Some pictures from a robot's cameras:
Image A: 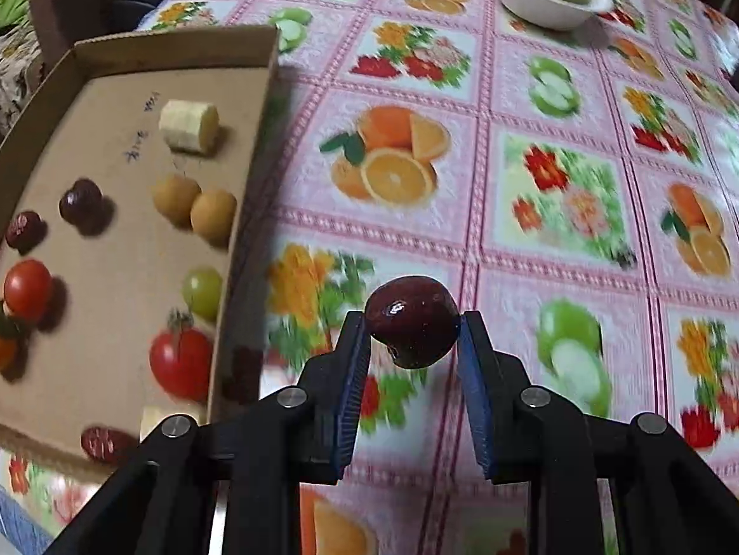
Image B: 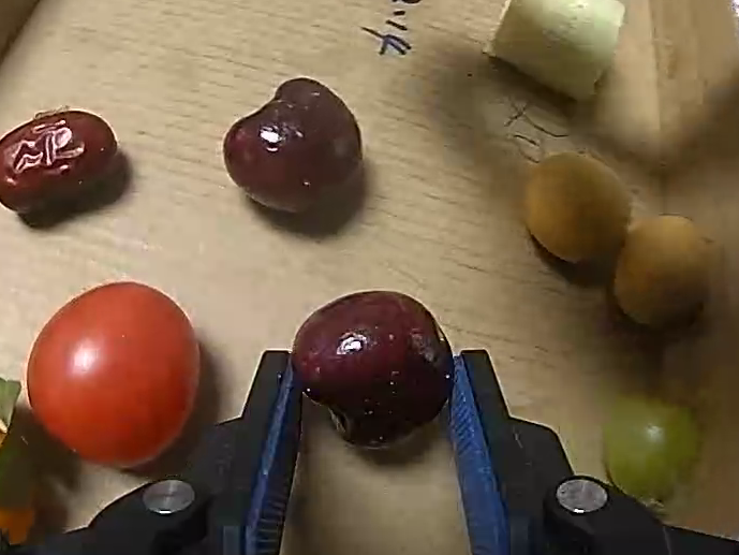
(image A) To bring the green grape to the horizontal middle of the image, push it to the right.
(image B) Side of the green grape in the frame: right.
